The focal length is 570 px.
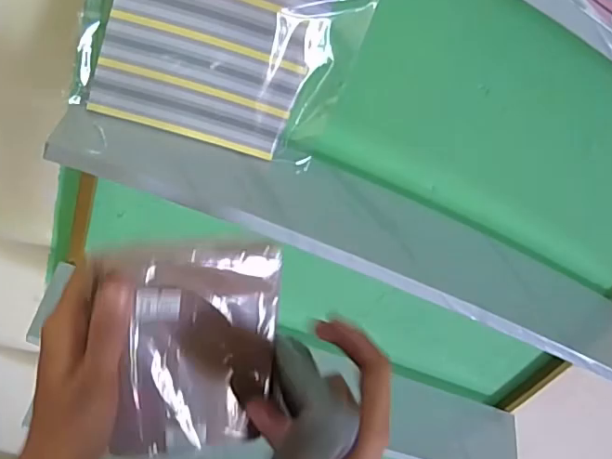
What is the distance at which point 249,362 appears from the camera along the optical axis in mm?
297

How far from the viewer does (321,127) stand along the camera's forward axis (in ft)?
1.474

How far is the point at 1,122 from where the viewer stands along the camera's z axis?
46.9 centimetres

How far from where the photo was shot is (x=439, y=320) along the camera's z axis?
0.650 meters

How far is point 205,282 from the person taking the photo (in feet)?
0.892

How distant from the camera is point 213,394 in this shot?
29.3cm

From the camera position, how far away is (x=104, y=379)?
0.809 feet
